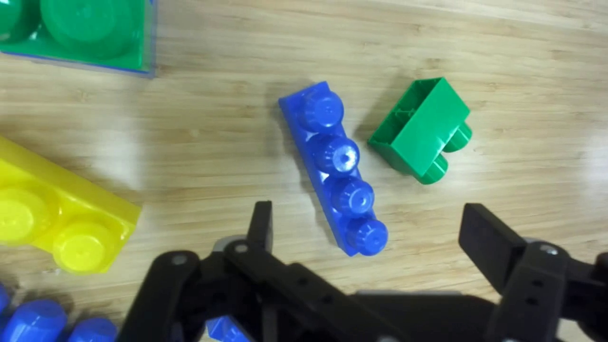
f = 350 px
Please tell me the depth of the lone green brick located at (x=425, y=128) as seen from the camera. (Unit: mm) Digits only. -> 253
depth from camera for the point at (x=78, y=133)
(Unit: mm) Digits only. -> 201
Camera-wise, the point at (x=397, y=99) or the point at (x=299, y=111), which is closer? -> point at (x=299, y=111)
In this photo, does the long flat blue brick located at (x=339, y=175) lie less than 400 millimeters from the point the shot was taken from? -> yes
